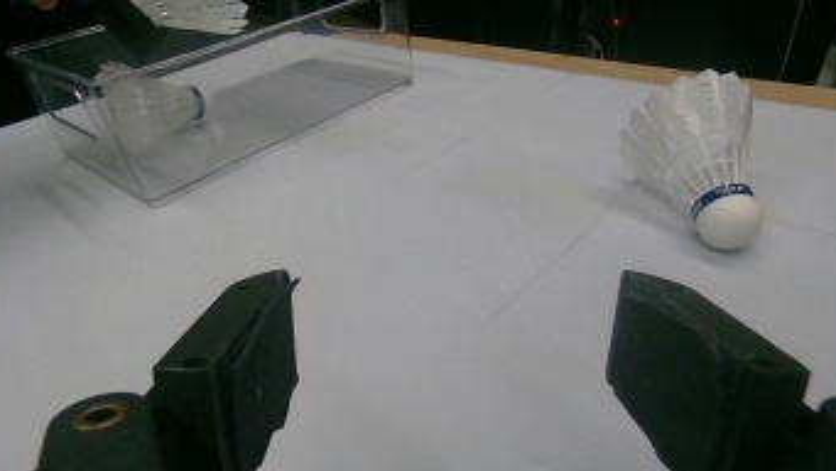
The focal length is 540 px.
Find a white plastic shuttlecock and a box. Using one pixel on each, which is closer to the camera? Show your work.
White plastic shuttlecock: at (687, 131), depth: about 24.3 cm
Box: at (165, 109), depth: about 30.8 cm
Compare the depths: 24.3 < 30.8
Closer to the camera: white plastic shuttlecock
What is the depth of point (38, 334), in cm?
24.2
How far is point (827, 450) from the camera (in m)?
0.062
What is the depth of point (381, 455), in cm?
17.6
